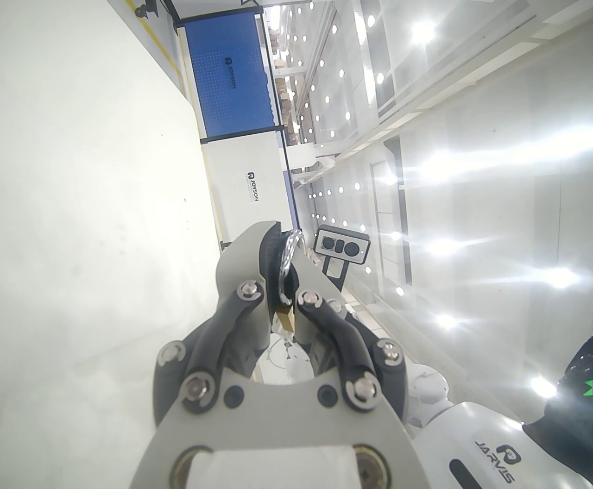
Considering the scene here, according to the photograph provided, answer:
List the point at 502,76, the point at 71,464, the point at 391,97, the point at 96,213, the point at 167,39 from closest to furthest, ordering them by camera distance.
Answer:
the point at 71,464 → the point at 96,213 → the point at 167,39 → the point at 502,76 → the point at 391,97

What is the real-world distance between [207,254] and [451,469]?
0.641m

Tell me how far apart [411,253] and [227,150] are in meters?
4.225

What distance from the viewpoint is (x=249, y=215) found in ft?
10.010

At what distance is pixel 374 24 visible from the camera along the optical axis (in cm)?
393.1

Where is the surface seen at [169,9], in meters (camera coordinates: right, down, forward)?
(-1.360, -2.699, 2.304)

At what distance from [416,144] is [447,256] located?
219.2cm

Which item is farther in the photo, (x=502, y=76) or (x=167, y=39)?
(x=502, y=76)

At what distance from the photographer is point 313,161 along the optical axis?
6.105 metres

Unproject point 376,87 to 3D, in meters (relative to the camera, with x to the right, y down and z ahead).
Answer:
(1.818, -3.216, 4.403)

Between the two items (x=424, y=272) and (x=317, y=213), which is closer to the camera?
(x=424, y=272)

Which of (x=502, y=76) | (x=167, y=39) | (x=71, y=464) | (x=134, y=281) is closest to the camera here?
(x=71, y=464)

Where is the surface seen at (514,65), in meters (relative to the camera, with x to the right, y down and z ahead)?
(2.955, -2.339, 2.500)

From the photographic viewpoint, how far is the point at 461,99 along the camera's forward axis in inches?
127.55

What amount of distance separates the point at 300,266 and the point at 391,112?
17.146 ft

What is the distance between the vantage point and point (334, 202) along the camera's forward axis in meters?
7.140

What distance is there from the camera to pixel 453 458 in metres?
0.332

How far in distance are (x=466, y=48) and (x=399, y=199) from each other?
2.669 meters

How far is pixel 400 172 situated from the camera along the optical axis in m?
4.611

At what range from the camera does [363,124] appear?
4938mm

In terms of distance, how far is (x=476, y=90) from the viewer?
9.879 feet

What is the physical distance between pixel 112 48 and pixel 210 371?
0.421 metres

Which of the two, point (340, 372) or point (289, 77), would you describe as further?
point (289, 77)
